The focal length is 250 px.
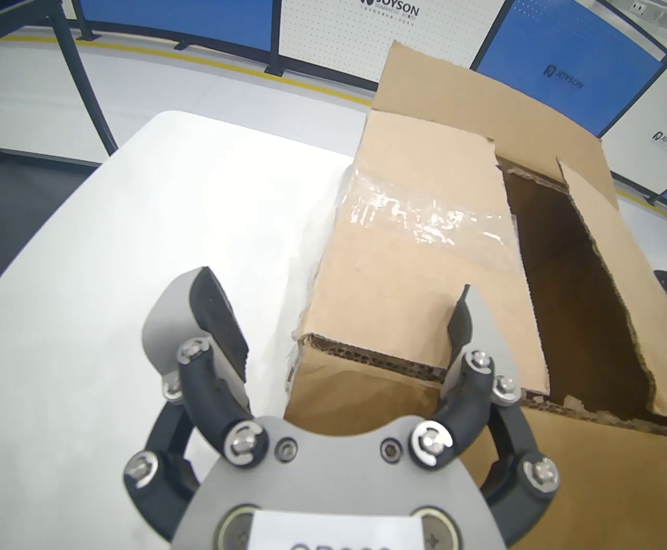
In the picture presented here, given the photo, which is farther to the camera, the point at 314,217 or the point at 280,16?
the point at 280,16

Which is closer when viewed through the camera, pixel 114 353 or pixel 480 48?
pixel 114 353

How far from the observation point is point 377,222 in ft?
0.50

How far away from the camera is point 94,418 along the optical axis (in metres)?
0.19

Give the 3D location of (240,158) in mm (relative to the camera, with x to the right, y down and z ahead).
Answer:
(-159, -187, 391)

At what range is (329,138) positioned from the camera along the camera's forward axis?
1.56m

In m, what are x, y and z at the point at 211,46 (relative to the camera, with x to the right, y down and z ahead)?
(-0.966, -1.721, 1.741)

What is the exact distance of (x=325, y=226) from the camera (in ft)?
1.18

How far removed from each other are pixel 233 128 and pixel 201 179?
0.14 m

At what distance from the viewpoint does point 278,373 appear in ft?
0.80

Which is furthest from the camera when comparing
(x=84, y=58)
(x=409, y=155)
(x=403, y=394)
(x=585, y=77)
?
(x=585, y=77)

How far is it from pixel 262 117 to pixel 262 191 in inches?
58.41

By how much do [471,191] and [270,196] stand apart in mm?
274

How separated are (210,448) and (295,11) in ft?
7.80

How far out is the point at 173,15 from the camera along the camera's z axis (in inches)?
61.23

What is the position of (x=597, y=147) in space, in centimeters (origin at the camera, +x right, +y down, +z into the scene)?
(34.5, -17.2, 30.0)

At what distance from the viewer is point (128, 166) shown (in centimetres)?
33.1

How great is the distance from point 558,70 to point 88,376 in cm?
297.9

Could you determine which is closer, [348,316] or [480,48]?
[348,316]

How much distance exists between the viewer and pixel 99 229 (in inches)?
10.83

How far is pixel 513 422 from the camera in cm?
7.5

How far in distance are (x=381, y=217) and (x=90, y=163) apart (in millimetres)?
770

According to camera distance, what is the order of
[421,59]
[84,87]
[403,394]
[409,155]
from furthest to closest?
[84,87], [421,59], [409,155], [403,394]
